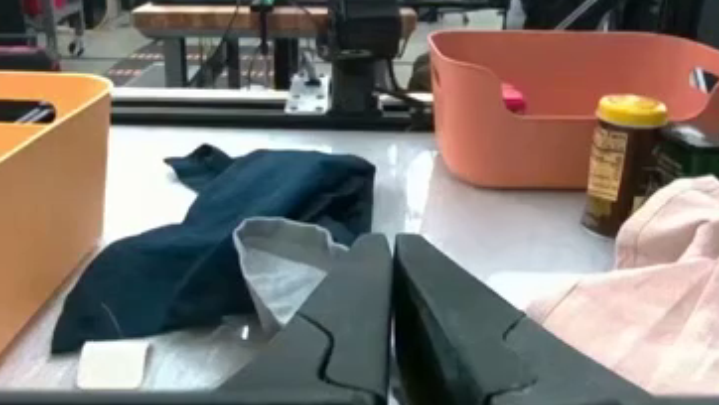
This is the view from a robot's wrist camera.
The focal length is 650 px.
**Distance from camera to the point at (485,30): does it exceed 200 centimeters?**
Nope

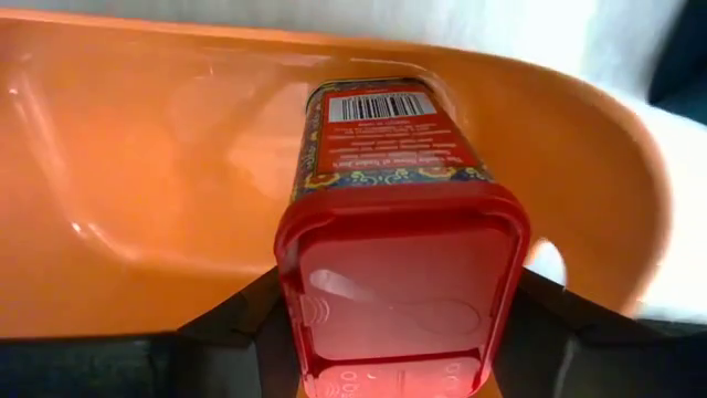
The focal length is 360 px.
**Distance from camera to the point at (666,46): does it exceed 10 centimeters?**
Yep

